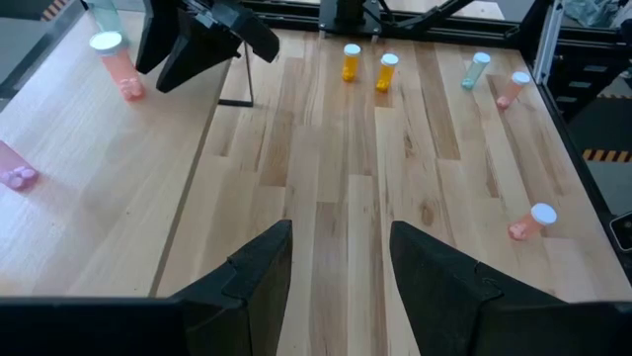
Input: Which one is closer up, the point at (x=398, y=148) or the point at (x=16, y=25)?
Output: point at (x=398, y=148)
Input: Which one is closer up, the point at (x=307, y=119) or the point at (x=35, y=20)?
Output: point at (x=307, y=119)
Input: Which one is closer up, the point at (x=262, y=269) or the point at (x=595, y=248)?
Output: point at (x=262, y=269)
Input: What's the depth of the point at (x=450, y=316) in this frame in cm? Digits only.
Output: 6.9
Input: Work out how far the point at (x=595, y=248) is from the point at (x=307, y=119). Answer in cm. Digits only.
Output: 45.1
